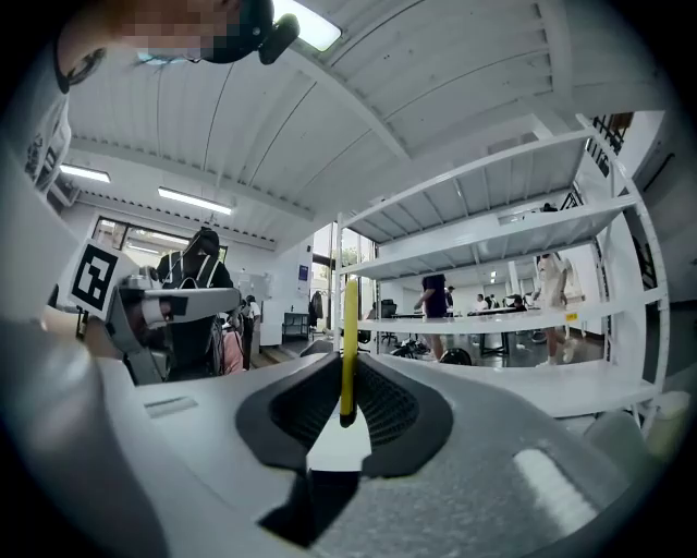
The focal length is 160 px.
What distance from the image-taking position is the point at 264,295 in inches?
145.66

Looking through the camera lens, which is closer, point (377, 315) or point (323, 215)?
point (377, 315)

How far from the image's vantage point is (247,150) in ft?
4.929

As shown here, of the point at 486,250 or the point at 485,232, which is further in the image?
the point at 486,250

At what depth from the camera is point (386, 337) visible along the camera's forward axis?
146.20 inches

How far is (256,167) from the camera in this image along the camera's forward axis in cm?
176.7

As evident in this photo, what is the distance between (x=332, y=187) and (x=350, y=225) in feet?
4.225

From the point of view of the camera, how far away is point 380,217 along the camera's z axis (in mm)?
1277

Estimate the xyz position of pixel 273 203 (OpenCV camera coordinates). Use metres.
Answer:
(-1.196, -1.129, 2.355)

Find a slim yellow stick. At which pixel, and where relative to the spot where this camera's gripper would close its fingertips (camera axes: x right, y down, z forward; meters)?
(349, 344), offset (0.007, -0.006, -0.001)

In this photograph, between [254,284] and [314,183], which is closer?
[314,183]

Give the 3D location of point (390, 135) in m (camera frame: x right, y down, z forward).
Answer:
(0.381, -1.303, 1.255)

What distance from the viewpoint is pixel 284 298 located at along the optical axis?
4.083 metres

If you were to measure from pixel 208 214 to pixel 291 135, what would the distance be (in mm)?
2610

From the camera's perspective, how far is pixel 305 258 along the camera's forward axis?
4.699 meters

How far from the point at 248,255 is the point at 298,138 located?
3048mm

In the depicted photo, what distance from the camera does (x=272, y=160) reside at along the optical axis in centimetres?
169.9

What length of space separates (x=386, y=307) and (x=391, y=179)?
279.7cm
